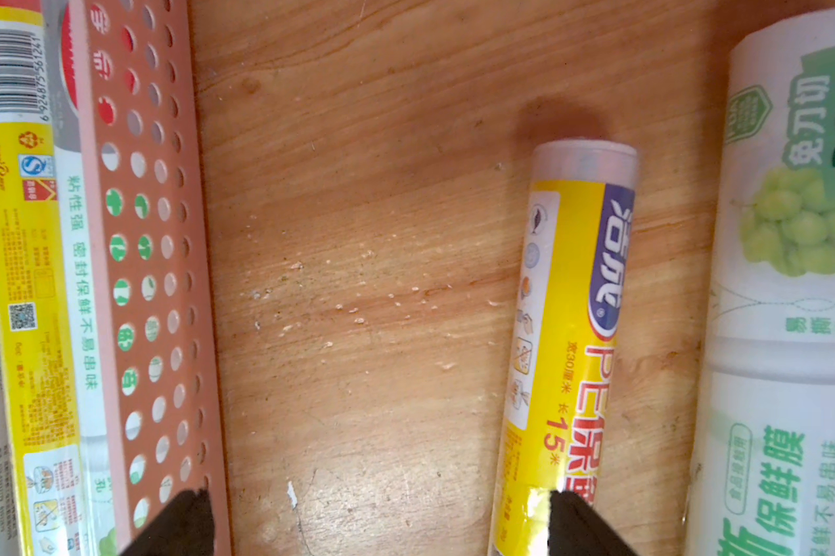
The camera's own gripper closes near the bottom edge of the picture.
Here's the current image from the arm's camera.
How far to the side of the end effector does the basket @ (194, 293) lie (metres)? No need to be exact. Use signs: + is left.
0.09
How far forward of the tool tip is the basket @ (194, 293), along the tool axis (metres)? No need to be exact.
0.11
